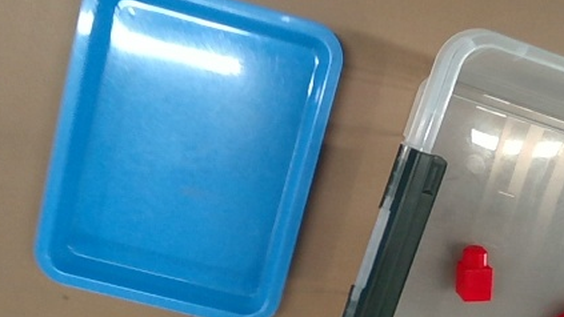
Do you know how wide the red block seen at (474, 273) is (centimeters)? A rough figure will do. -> Measured across, the red block seen at (474, 273) comes to 4 cm.
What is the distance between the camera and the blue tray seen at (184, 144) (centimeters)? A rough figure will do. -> Seen from the camera, the blue tray seen at (184, 144) lies at a depth of 56 cm.
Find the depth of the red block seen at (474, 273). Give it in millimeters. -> The red block seen at (474, 273) is at a depth of 554 mm.
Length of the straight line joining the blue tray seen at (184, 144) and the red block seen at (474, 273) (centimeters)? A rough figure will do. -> The estimated distance from the red block seen at (474, 273) to the blue tray seen at (184, 144) is 34 cm.
